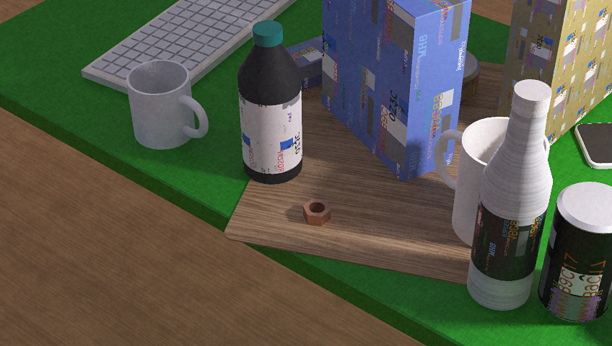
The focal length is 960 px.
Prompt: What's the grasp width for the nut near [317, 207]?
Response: 28 millimetres

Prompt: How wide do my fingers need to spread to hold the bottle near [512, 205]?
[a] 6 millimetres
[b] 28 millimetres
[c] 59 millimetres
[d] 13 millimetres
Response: c

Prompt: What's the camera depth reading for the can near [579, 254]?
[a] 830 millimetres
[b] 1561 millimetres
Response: a

